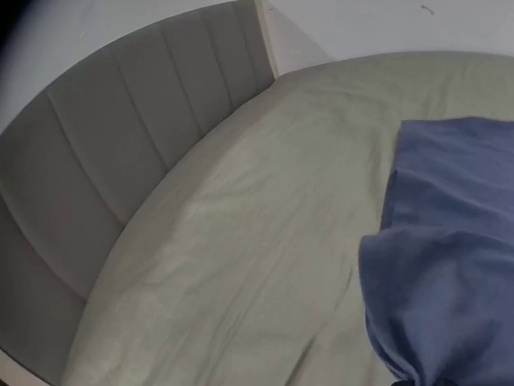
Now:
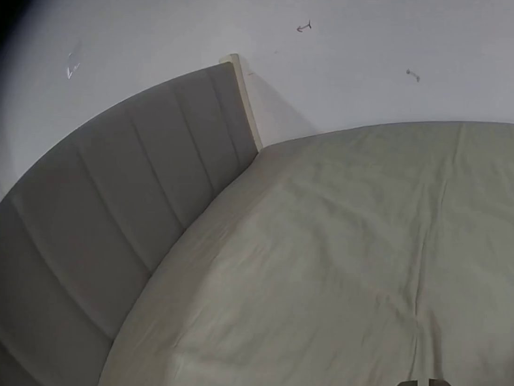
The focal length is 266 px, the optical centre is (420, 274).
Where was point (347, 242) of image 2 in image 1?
[362, 113]
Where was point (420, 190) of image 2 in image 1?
[431, 86]
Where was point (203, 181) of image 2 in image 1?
[224, 95]
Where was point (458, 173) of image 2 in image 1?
[466, 78]
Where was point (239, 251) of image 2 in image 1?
[259, 132]
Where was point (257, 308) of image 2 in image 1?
[275, 157]
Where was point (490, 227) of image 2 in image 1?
[494, 107]
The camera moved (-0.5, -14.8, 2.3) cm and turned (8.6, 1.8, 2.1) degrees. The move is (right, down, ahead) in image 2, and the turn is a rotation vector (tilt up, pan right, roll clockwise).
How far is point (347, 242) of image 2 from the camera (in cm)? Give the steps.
In image 1: (362, 113)
Lens distortion: too large to triangulate
Depth by eye ≈ 37.5 cm
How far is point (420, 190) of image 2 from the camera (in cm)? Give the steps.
In image 1: (431, 86)
Lens distortion: too large to triangulate
Depth by eye ≈ 46.6 cm
